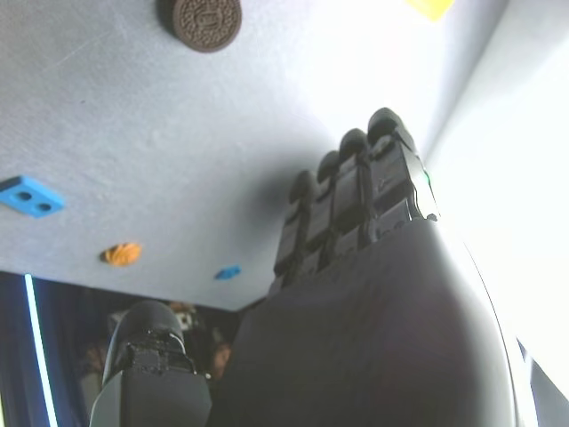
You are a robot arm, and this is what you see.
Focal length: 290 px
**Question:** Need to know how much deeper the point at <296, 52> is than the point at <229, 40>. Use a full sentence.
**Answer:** The point at <296, 52> is more remote from the camera than the point at <229, 40> by 4.6 cm.

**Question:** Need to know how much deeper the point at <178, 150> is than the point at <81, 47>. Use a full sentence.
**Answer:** The point at <178, 150> is more remote from the camera than the point at <81, 47> by 10.7 cm.

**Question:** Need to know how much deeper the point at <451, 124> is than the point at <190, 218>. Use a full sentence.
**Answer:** The point at <451, 124> is more remote from the camera than the point at <190, 218> by 18.1 cm.

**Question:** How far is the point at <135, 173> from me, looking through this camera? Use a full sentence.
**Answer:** The estimated depth of the point at <135, 173> from the camera is 27.1 cm.

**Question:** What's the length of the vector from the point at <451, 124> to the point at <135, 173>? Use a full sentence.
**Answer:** Between the point at <451, 124> and the point at <135, 173>, the distance is 54.9 cm.

